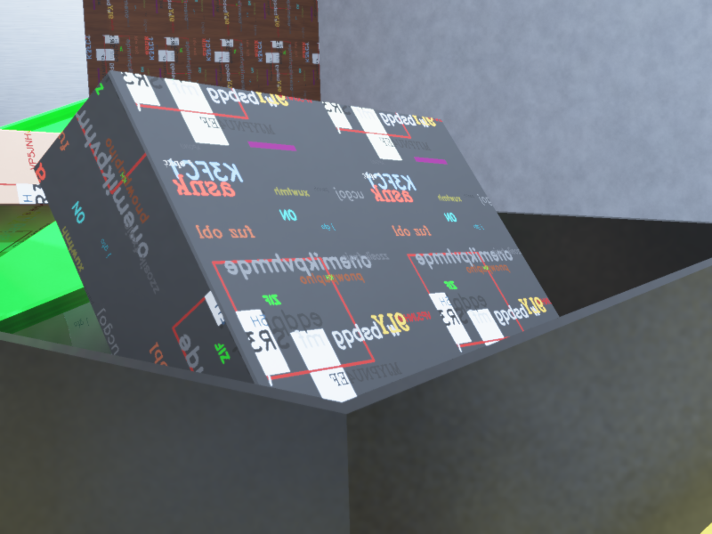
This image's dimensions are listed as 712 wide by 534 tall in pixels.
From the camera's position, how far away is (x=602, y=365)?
13.81 inches

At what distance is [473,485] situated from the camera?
11.33 inches

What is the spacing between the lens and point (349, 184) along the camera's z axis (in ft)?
1.410

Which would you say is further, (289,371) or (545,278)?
(545,278)

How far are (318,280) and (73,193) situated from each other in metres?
0.097

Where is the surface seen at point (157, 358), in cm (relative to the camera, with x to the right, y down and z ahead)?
(-6.9, 3.2, 35.1)

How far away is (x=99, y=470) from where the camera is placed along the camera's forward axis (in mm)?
303

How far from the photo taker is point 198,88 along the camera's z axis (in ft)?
1.295

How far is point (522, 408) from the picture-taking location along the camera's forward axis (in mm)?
307

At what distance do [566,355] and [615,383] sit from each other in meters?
0.043

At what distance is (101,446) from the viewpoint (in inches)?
11.81

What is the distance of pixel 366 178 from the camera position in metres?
0.442

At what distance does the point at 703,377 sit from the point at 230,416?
25.1cm

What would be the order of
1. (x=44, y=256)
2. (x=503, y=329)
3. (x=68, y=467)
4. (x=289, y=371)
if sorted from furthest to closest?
(x=44, y=256), (x=503, y=329), (x=289, y=371), (x=68, y=467)

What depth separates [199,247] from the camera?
13.41 inches

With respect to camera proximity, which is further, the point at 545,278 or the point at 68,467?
the point at 545,278

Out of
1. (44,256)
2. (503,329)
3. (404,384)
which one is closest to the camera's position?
(404,384)

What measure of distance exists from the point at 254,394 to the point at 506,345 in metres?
0.084

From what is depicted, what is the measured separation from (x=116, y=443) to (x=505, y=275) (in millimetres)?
236

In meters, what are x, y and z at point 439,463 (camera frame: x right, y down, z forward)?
(0.022, 0.053, 0.272)

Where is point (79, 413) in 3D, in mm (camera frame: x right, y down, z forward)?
(-83, 44, 305)

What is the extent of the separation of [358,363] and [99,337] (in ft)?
1.037

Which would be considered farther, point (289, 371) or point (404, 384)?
point (289, 371)
